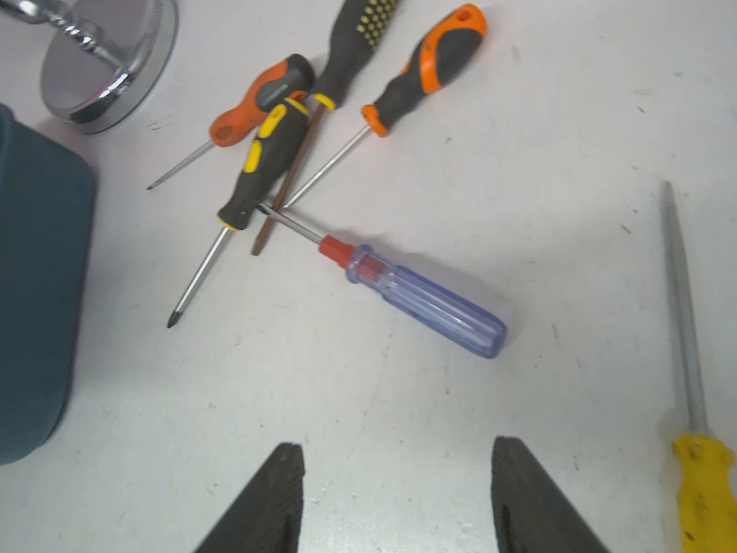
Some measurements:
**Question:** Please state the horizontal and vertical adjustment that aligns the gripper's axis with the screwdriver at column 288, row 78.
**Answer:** Left 5.2cm, then up 6.9cm.

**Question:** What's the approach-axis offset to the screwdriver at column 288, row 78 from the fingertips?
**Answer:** ~17.9cm.

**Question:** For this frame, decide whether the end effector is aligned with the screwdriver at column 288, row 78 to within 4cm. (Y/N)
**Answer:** N.

